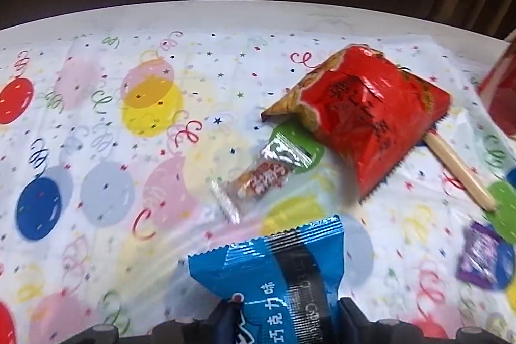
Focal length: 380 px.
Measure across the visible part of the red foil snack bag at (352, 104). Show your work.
Real size ≈ 7.8 cm
Opposite edges: (311, 71), (409, 149)
Size in pixels = √((409 - 311)² + (149 - 71)²) = 125 px
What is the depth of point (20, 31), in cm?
26.7
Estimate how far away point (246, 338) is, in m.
0.131
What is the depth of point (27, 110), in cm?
23.4
